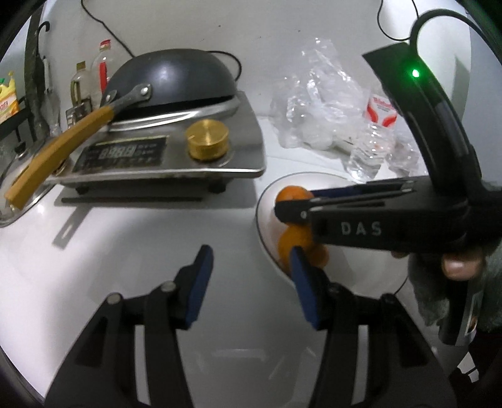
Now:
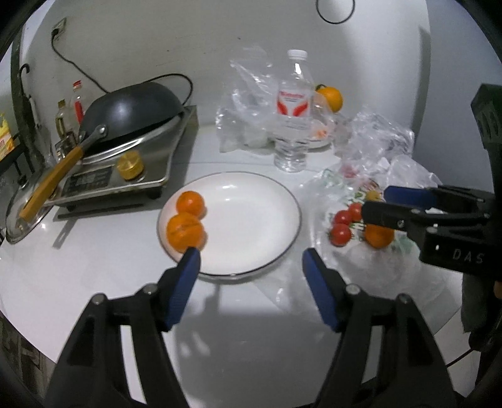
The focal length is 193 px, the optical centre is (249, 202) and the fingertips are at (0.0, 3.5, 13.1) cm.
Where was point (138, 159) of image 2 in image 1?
[227, 133]
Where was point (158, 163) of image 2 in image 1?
[247, 146]
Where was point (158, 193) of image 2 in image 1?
[224, 187]
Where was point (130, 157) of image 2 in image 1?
[212, 127]
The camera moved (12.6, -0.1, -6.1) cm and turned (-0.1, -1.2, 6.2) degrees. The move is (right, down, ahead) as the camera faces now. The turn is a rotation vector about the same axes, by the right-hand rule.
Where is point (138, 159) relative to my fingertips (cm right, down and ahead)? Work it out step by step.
In image 1: (227, 133)
Lens distortion: too large to triangulate
Depth by eye ≈ 22.4 cm
Right of the camera ≈ -14.9 cm
Down from the camera ≈ -5.8 cm
From the fingertips = (right, down, depth) - fingertips = (-14.9, -5.8, 22.4) - (0.0, 3.5, 13.1) = (-14.9, -9.3, 9.3) cm
Between the fingers? no
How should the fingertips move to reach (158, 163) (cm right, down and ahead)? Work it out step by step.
In image 1: (247, 146)
Lens distortion: too large to triangulate
Depth by eye ≈ 25.0 cm
Right of the camera ≈ -13.0 cm
Down from the camera ≈ -5.6 cm
From the fingertips = (right, down, depth) - fingertips = (-13.0, -5.6, 25.0) - (0.0, 3.5, 13.1) = (-13.0, -9.1, 11.9) cm
Between the fingers? no
